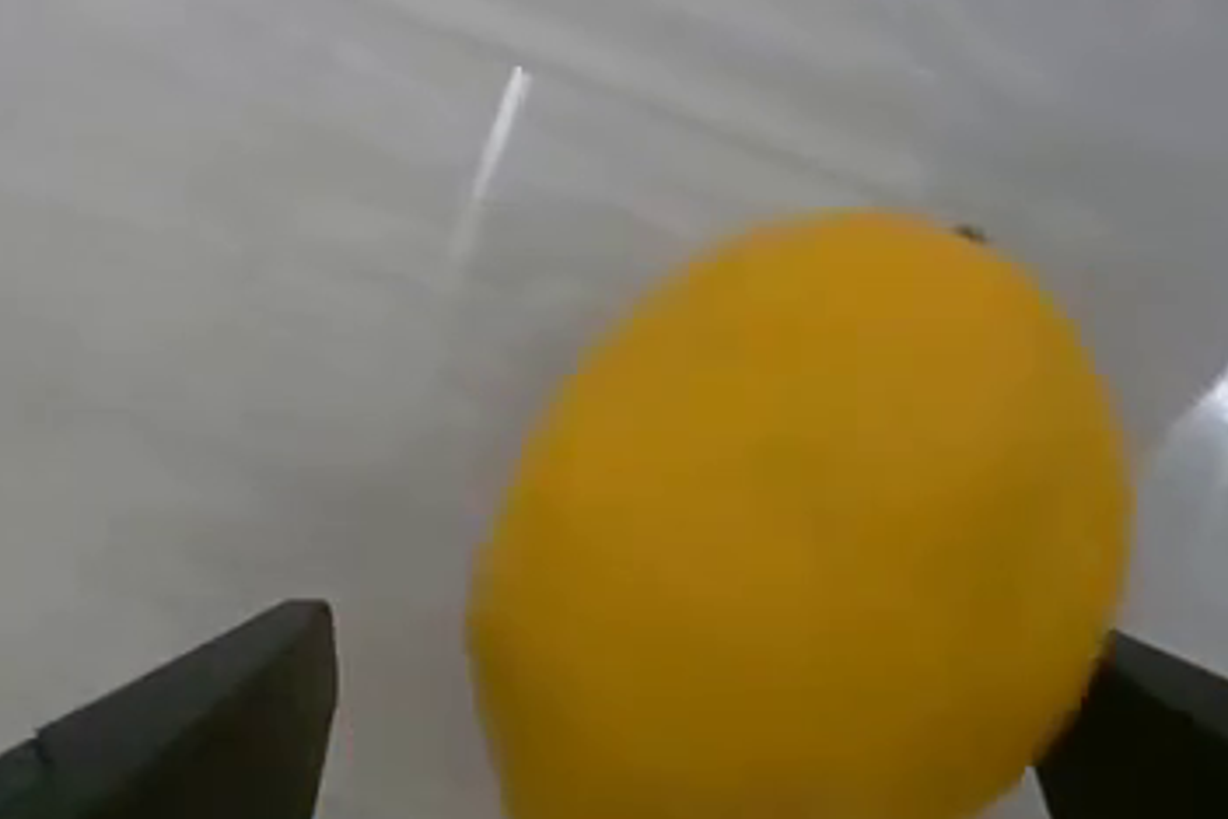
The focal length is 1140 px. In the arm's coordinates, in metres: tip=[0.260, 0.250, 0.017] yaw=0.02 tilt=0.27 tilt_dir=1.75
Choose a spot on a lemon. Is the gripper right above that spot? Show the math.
Lemon: at (806, 568)
Spot straight below the gripper: (694, 642)
Offset right in the picture ~ 0.007 m
Offset up in the picture ~ 0.011 m
Picture right, in the arm's axes = (cos(yaw), sin(yaw)) = (cos(0.02), sin(0.02)) = (1.000, 0.020)
Picture up, in the arm's axes = (-sin(yaw), cos(yaw)) = (-0.020, 1.000)
Move = offset right * picture right + offset up * picture up = 0.007 * (1.000, 0.020) + 0.011 * (-0.020, 1.000) = (0.007, 0.011) m
New position = tip + move = (0.260, 0.250) + (0.007, 0.011) = (0.267, 0.261) m
Distance to move = sqrt(0.007**2 + 0.011**2) = 0.013 m
Lined up (within 0.02 m)? 0.013 < 0.02, so yes
